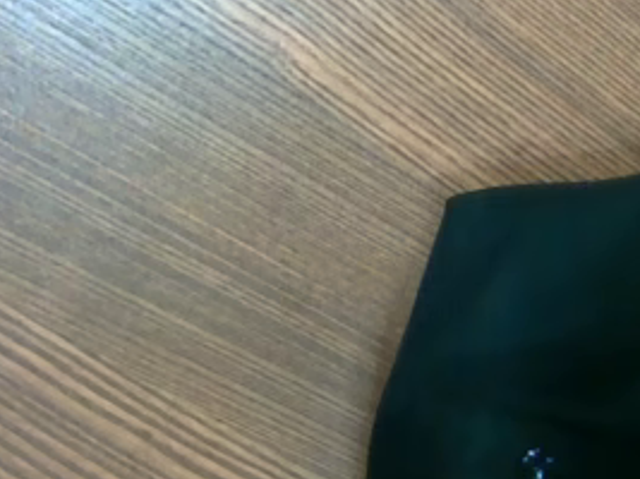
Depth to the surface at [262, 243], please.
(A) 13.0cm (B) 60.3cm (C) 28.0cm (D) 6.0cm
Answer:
(C)
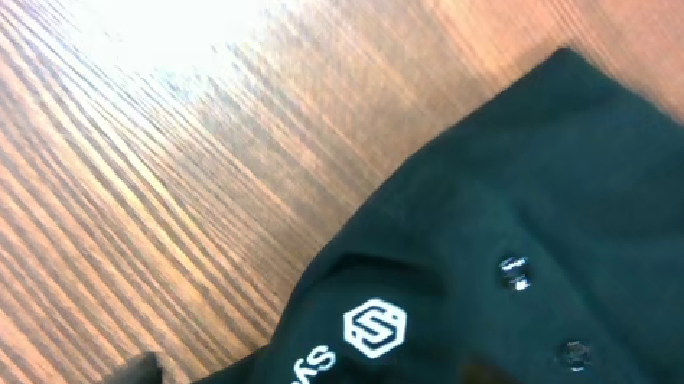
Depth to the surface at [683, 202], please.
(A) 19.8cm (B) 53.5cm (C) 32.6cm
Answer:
(A)
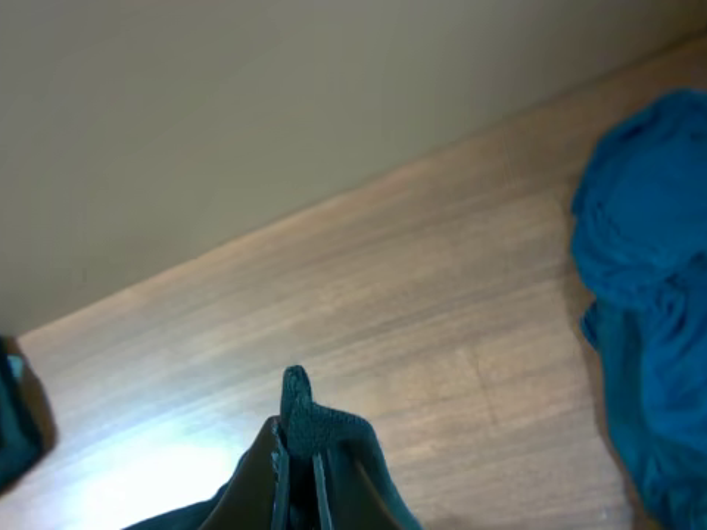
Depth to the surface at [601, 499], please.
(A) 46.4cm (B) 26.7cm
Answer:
(A)
